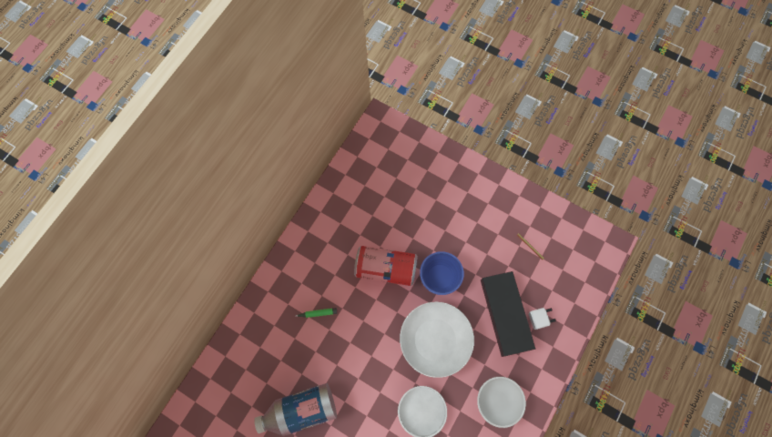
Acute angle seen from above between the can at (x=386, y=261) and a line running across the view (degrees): 9°
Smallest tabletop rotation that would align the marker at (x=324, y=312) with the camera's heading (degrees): 86°
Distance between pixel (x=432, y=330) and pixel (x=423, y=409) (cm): 15 centimetres
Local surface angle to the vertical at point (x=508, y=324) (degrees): 90°
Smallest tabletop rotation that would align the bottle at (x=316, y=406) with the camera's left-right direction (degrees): 18°
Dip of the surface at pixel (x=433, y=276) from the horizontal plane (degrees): 1°
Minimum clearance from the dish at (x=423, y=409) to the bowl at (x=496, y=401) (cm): 6 centimetres
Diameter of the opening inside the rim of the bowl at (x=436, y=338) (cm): 14 centimetres
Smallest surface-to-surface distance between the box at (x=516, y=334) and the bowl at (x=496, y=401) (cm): 4 centimetres
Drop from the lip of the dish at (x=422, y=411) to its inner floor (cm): 2 centimetres
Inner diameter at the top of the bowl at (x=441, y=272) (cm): 8 centimetres
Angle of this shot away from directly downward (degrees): 17°
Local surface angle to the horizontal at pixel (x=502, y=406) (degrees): 0°
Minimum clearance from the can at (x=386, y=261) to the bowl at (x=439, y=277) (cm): 1 centimetre
